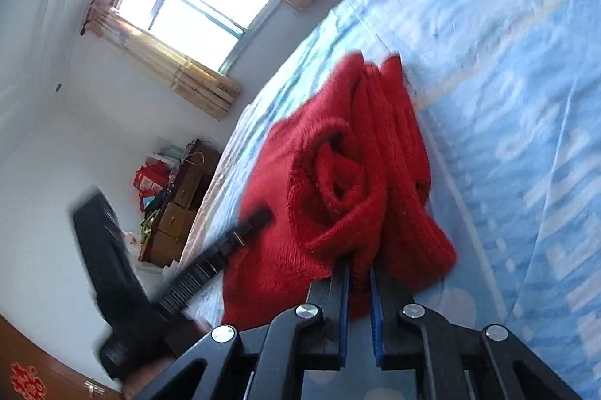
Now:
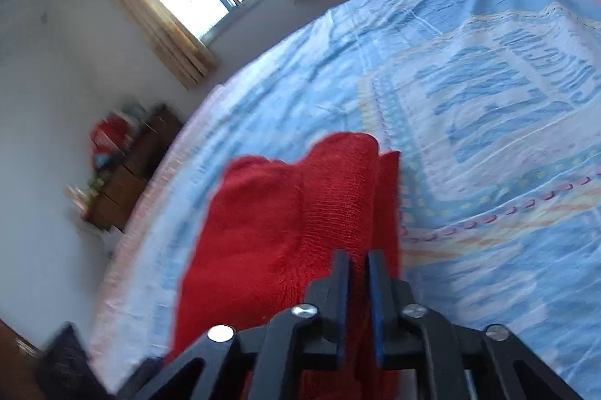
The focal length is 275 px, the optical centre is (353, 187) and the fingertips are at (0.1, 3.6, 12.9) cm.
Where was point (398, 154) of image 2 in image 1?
[399, 55]
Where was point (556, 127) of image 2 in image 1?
out of view
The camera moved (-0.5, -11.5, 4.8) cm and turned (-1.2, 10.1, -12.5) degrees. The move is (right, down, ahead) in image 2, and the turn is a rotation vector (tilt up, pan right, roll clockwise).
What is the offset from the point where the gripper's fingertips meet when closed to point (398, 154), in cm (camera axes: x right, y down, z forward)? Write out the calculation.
Match in image 1: (399, 55)
Lens distortion: too large to triangulate
Estimated depth ≈ 22.9 cm
Right of the camera = (x − centre x) × depth / focal length = (398 − 353) × 22.9 / 275 = 3.7 cm
Down from the camera = (y − centre y) × depth / focal length = (154 − 187) × 22.9 / 275 = -2.7 cm
From the fingertips = (right, down, depth) − fingertips = (3.7, -2.7, 22.9) − (0.1, 3.6, 12.9) = (3.6, -6.3, 10.0) cm
Between the fingers? no
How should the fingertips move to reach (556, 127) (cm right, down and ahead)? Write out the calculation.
Match in image 1: out of view, so can't triangulate
Estimated depth ≈ 17.0 cm
Right of the camera ≈ 16.1 cm
Down from the camera ≈ -4.8 cm
From the fingertips = (right, down, depth) − fingertips = (16.1, -4.8, 17.0) − (0.1, 3.6, 12.9) = (16.0, -8.4, 4.1) cm
Between the fingers? no
